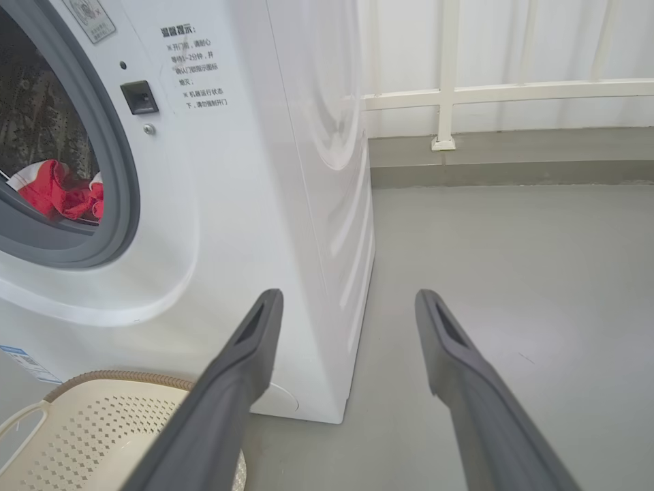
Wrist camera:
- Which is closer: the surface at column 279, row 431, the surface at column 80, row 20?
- the surface at column 80, row 20
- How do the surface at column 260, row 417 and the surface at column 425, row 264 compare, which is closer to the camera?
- the surface at column 260, row 417
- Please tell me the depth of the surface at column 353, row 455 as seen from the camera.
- around 42.5 centimeters
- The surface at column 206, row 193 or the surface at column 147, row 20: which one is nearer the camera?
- the surface at column 147, row 20
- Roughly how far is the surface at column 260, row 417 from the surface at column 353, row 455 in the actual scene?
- around 15.2 centimeters
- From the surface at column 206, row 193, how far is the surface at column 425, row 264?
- around 57.2 centimeters
